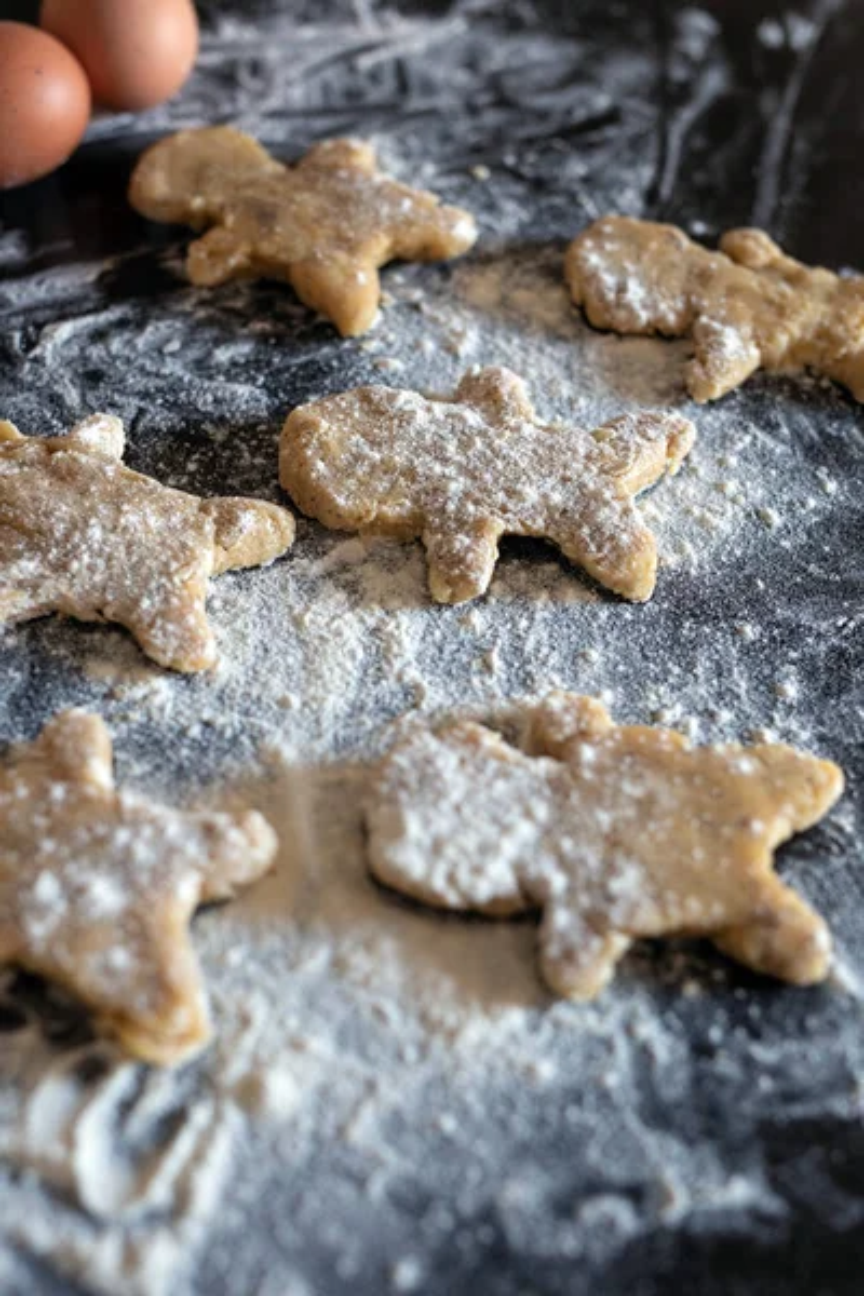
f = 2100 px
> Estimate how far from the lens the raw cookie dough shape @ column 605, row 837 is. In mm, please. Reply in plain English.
Close to 436 millimeters.
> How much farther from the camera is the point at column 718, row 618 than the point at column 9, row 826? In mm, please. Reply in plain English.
70 millimeters more distance.
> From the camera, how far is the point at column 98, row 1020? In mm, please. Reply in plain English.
Its depth is about 415 millimeters.
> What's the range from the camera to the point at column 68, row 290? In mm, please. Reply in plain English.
Its depth is about 563 millimeters.
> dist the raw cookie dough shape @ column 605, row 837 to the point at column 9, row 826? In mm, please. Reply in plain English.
It's about 123 millimeters.
